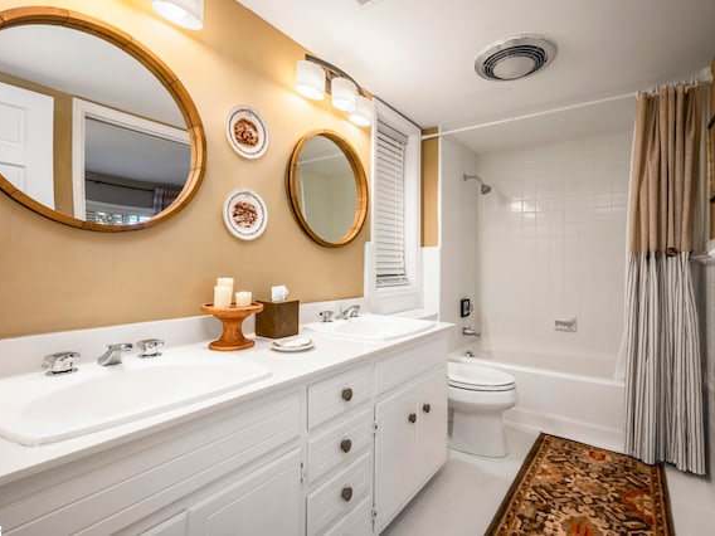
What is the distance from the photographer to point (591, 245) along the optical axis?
3009 mm

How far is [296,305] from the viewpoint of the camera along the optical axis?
5.11ft

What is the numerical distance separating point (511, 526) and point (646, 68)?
8.09ft

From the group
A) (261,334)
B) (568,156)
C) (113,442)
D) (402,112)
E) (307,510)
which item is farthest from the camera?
(568,156)

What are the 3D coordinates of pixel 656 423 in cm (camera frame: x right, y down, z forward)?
(170, 88, 198)

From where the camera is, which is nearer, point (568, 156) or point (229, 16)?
point (229, 16)

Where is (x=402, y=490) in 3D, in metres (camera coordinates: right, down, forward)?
(0.19, 0.95, 1.54)

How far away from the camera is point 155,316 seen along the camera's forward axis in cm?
130

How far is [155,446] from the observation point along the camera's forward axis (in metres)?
0.77

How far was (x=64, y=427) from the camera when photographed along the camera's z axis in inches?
27.2

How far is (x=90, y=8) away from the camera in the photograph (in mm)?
1155

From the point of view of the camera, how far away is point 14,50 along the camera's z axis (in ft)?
3.40

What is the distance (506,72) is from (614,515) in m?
2.26

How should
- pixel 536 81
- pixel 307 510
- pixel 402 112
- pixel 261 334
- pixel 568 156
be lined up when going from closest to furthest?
1. pixel 307 510
2. pixel 261 334
3. pixel 536 81
4. pixel 402 112
5. pixel 568 156

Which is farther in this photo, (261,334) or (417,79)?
(417,79)

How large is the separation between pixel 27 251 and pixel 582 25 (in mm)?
2298

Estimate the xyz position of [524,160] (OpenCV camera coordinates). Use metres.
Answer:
(1.56, -1.01, 3.33)

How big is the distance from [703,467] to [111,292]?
2855 mm

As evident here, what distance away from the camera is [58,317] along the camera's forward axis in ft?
3.59

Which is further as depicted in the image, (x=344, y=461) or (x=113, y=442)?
(x=344, y=461)

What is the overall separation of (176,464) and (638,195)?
2.53m

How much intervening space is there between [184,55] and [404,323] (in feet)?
4.97

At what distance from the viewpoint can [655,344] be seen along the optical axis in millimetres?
1978
